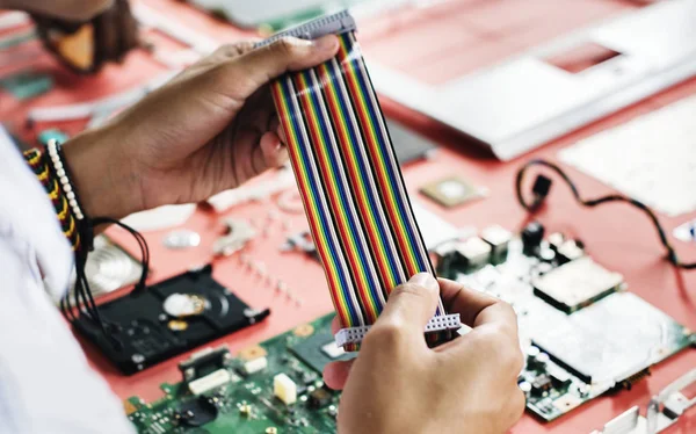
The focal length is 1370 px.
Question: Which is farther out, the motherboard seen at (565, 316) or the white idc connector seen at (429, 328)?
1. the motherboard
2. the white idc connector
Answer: 1.

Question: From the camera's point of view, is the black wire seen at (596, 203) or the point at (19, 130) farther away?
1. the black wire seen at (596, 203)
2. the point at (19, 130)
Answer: 2.

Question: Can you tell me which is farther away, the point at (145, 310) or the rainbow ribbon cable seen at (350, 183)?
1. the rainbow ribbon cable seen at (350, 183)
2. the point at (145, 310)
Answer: 2.

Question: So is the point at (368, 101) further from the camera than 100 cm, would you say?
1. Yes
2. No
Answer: 2.

